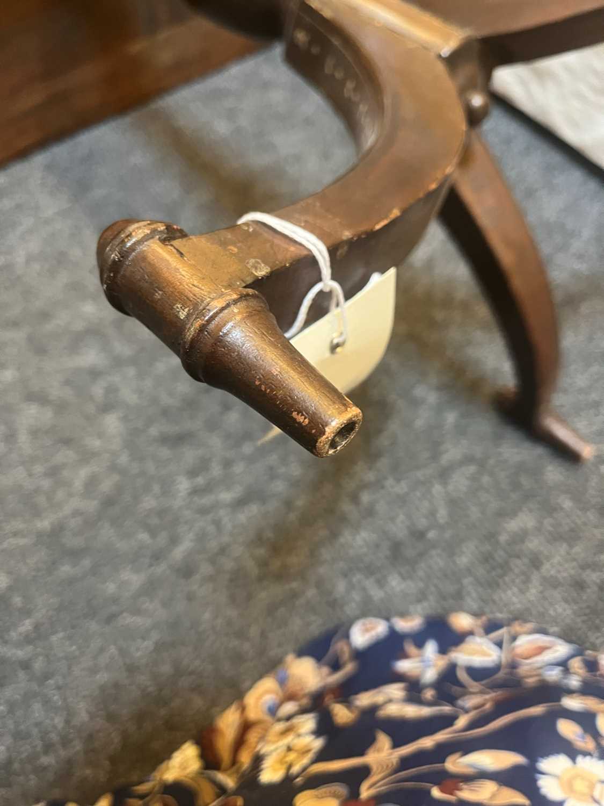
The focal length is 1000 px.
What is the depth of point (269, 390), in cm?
32.3
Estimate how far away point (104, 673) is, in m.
0.538
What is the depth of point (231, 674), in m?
0.540
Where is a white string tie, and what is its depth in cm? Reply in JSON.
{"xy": [324, 270], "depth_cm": 36.8}
